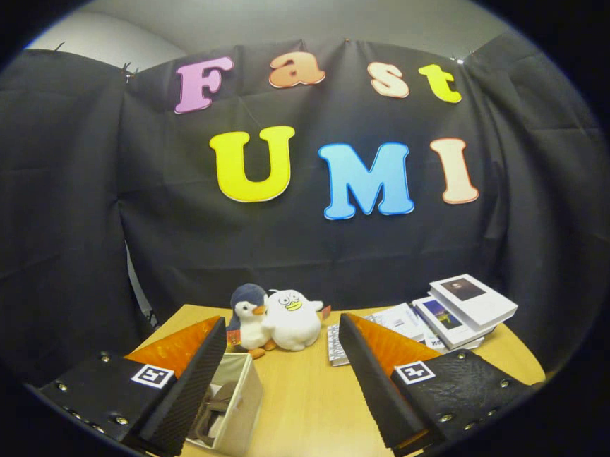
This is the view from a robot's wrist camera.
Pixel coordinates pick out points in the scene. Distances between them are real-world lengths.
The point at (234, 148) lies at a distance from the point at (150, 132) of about 15.9 inches.
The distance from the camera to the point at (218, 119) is 30.1 inches.
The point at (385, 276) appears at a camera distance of 33.4 inches.
